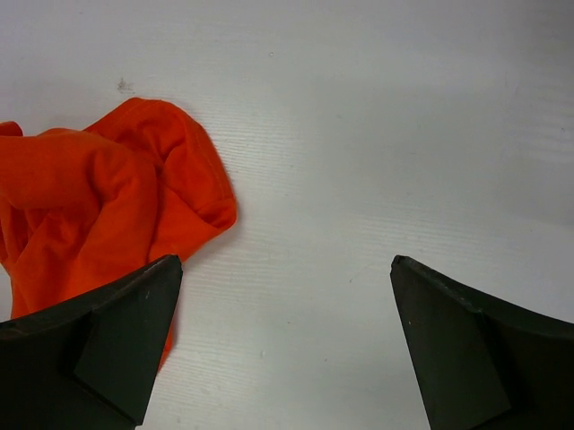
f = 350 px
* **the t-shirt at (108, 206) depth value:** 279 mm
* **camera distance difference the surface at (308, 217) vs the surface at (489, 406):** 230 mm
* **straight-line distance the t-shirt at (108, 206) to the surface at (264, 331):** 164 mm
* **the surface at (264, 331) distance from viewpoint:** 302 mm
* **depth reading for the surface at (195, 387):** 305 mm
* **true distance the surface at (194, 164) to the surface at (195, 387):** 193 mm
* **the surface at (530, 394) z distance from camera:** 62 mm
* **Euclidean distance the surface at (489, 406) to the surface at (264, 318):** 241 mm
